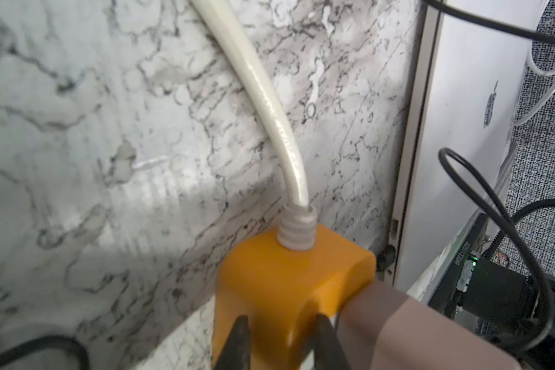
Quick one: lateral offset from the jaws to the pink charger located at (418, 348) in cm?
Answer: right 3.8
